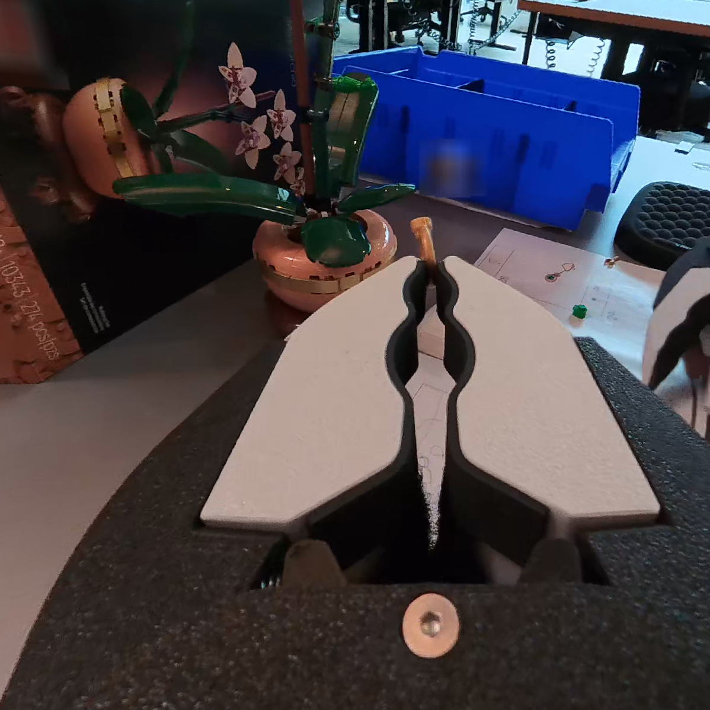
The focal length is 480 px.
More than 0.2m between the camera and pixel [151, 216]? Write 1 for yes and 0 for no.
1
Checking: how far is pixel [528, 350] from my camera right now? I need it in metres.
0.088
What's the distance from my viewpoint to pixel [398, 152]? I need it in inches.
17.6
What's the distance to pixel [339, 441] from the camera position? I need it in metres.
0.078
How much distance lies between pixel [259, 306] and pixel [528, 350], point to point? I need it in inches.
10.8
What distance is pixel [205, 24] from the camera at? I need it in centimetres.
26.8
